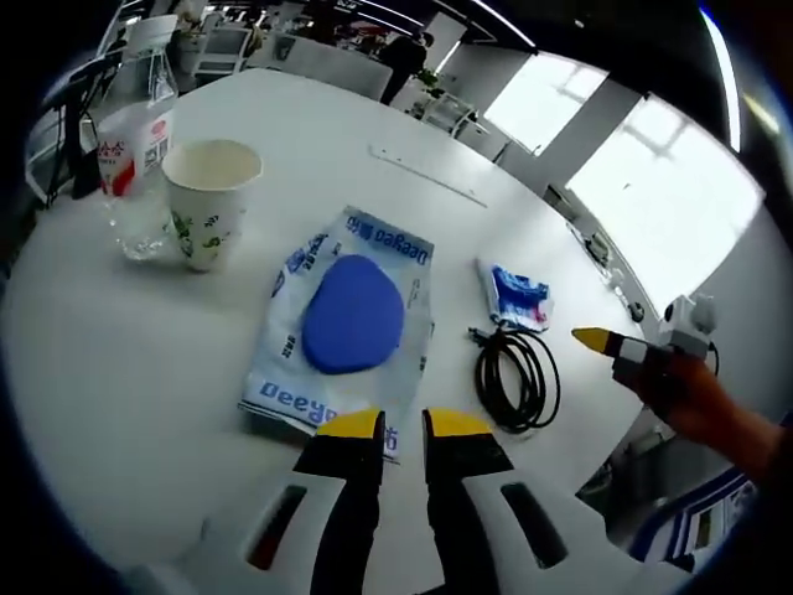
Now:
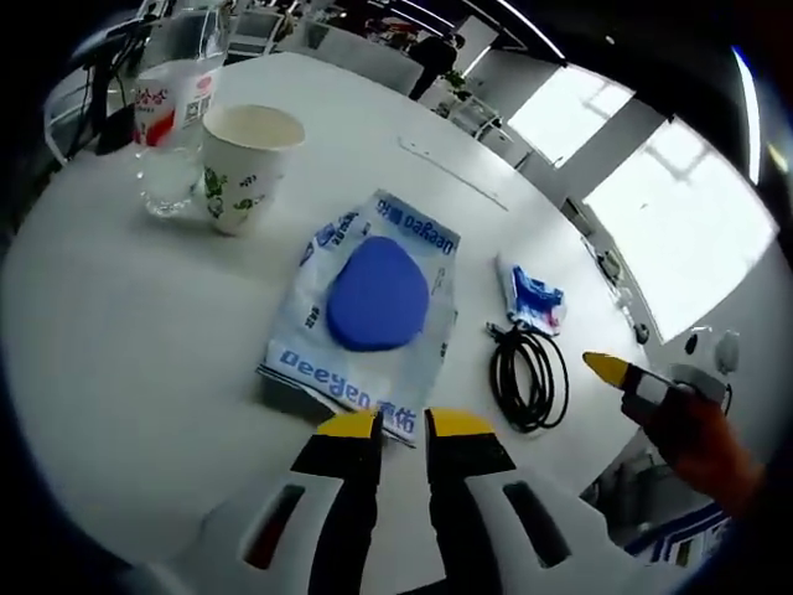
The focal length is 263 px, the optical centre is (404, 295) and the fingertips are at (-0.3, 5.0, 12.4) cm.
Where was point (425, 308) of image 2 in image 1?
[401, 322]
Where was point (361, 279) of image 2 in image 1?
[334, 302]
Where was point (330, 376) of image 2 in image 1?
[309, 403]
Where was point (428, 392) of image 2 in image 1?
[408, 408]
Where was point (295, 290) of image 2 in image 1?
[269, 322]
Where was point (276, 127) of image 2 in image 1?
[235, 162]
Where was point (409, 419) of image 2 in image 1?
[392, 436]
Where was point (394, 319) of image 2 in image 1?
[370, 337]
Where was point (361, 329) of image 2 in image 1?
[337, 352]
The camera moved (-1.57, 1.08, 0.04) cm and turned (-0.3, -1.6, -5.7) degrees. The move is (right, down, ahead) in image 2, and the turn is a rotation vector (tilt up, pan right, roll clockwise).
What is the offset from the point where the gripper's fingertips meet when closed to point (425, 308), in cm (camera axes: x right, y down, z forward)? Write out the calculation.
Match in image 1: (401, 322)
Lens distortion: small
Without the rotation = (401, 322) rotated by (0.3, 1.6, 5.7) degrees = (406, 321)
Shift in x = 406 - 425 = -19 px
Pixels from centre = 406 - 404 = 2 px
Depth = (focal length × move right - pixels from centre × move ahead) / shift = (263 × (-1.57) - 2 × 0.04) / (-19) = (-412.91 - 0.08) / (-19) = -412.99 / (-19) = 21.7 cm
Right of the camera = (x - centre x) × depth / focal length = (425 - 404) × 21.7 / 263 = 1.7 cm
Down from the camera = (y - centre y) × depth / focal length = (308 - 295) × 21.7 / 263 = 1.1 cm
Offset = (right, down, depth) - fingertips = (1.7, 1.1, 21.7) - (-0.3, 5.0, 12.4) = (2.0, -3.9, 9.3) cm
Is that point where the fingertips would close? no
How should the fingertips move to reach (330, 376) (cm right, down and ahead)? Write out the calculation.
Match in image 1: (309, 403)
Lens distortion: too large to triangulate
Depth ≈ 13.3 cm
Right of the camera ≈ -4.0 cm
Down from the camera ≈ 4.3 cm
Offset = (right, down, depth) - fingertips = (-4.0, 4.3, 13.3) - (-0.3, 5.0, 12.4) = (-3.7, -0.7, 0.9) cm
Is that point where the fingertips would close? maybe
